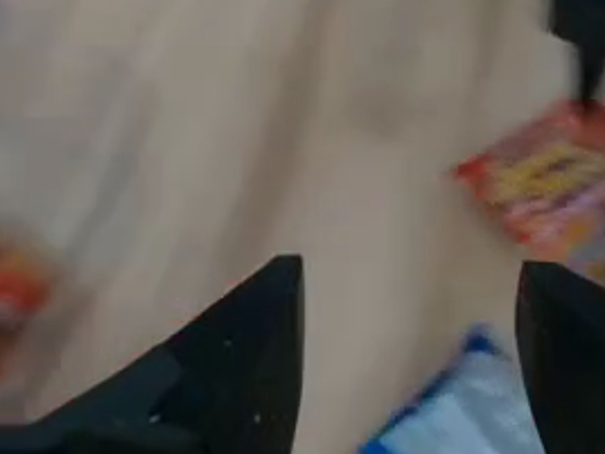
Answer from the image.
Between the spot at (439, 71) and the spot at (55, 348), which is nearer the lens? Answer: the spot at (55, 348)
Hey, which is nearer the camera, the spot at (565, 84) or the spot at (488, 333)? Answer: the spot at (488, 333)
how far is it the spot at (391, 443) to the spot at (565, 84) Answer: roughly 0.323 meters
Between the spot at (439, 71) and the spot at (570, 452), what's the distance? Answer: roughly 0.505 meters
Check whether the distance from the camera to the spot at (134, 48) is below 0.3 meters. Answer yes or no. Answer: no
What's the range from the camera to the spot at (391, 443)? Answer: roughly 0.414 meters
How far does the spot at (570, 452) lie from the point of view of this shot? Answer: roughly 0.089 meters
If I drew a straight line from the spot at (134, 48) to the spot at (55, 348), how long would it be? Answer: roughly 0.230 meters
